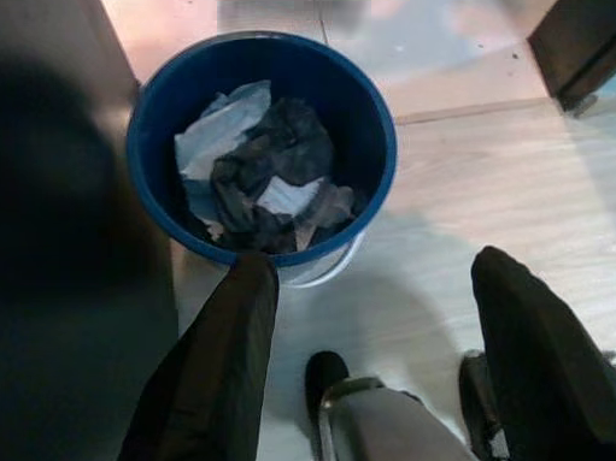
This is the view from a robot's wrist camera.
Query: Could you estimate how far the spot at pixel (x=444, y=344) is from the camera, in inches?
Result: 28.3
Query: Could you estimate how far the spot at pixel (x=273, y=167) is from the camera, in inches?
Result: 25.0
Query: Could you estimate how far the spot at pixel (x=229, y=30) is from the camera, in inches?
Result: 34.6
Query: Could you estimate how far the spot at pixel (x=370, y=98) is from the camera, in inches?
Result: 22.7
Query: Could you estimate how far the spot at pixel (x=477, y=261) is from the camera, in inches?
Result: 4.0
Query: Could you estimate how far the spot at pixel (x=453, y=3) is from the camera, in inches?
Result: 37.1
